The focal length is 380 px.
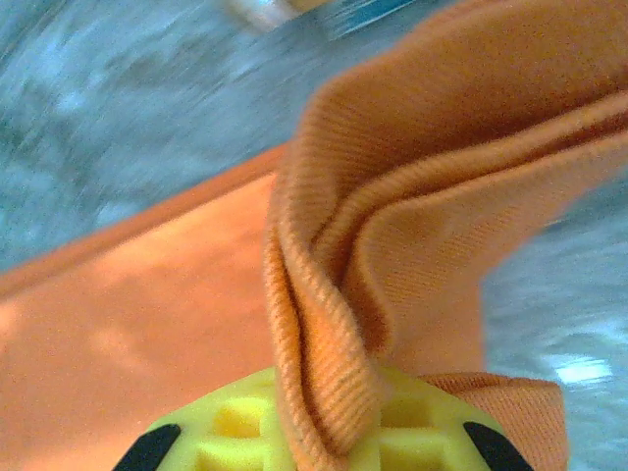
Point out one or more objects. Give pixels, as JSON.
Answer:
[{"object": "orange cloth", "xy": [432, 118]}]

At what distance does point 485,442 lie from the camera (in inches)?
2.26

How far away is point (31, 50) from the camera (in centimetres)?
33.0

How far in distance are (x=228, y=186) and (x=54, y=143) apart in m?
0.178

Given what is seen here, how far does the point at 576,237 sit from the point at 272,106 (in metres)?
0.210

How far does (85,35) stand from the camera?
1.021 ft

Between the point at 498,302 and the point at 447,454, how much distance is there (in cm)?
20.7

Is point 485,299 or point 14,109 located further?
point 14,109

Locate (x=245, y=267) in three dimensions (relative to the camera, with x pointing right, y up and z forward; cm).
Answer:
(-5.3, -2.4, 29.1)

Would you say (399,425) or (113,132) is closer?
(399,425)

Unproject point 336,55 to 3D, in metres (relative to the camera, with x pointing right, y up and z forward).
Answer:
(0.014, 0.119, 0.251)

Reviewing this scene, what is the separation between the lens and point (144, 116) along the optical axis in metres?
0.303

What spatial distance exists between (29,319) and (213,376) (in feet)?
0.684

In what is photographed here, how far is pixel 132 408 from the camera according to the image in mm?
345

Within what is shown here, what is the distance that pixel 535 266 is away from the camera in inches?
9.03

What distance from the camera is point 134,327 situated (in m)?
0.332

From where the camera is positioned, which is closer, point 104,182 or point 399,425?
point 399,425

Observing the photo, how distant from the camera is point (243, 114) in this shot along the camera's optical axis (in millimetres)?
277
